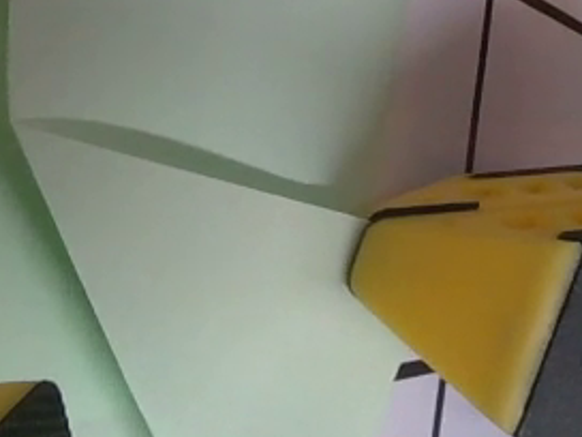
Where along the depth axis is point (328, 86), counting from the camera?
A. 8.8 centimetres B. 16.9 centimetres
B.

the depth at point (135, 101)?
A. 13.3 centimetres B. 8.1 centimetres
A.

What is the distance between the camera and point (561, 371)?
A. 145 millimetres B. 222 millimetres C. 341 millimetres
A.

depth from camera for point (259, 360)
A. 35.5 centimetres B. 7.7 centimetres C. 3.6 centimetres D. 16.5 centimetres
D.

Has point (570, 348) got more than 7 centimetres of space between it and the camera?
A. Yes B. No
A.

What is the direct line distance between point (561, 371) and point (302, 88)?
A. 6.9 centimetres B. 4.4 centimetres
A.

